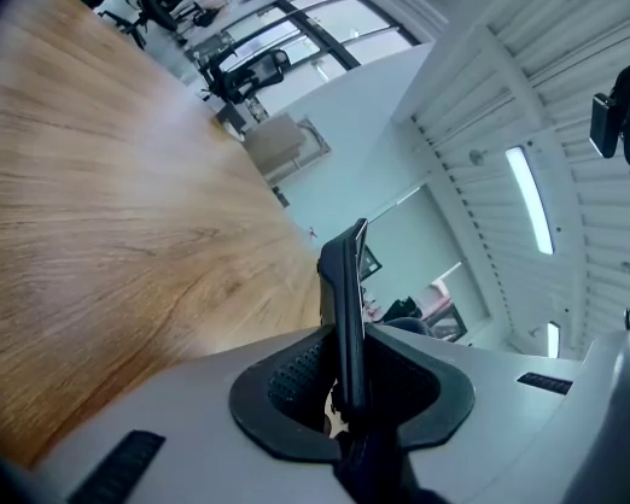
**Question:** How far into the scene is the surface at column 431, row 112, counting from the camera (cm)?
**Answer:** About 184.8 centimetres.

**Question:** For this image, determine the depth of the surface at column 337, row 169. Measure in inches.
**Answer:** Maybe 104.3 inches.

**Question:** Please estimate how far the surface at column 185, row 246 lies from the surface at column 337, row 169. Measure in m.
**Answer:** Just about 2.794 metres.

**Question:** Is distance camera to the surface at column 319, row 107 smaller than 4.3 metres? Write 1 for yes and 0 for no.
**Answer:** 1

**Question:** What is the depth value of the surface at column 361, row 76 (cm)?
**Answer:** That's 224.6 centimetres.

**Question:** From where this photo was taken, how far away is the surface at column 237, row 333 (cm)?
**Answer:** Approximately 21.0 centimetres.

